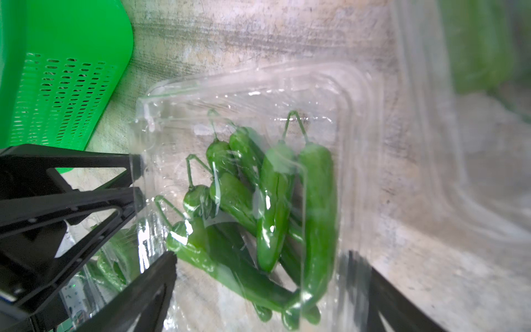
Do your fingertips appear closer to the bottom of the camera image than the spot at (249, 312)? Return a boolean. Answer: false
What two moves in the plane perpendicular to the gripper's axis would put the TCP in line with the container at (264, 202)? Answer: 0.2 cm to the right / 2.2 cm up
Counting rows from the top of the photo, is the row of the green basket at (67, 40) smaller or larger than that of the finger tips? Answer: smaller
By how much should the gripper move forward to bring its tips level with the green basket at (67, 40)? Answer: 11.5 cm
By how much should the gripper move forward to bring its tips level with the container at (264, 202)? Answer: 2.0 cm
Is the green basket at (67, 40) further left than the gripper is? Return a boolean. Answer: true
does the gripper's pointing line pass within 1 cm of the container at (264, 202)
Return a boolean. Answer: false
